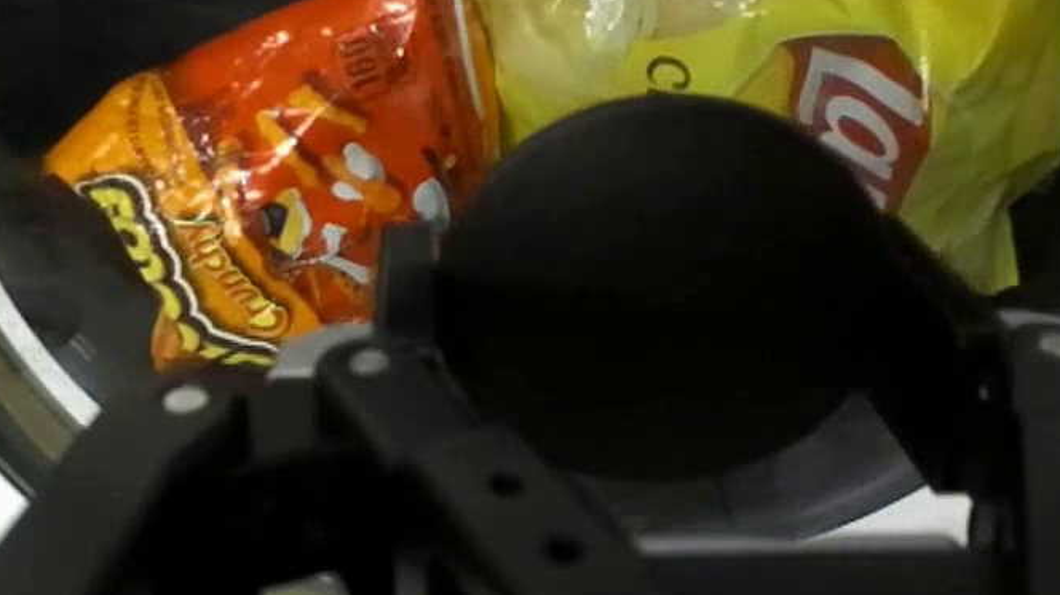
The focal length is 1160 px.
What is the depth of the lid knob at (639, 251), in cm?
15.3
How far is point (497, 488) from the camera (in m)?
0.09
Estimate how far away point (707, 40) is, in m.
0.25
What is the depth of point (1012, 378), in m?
0.11
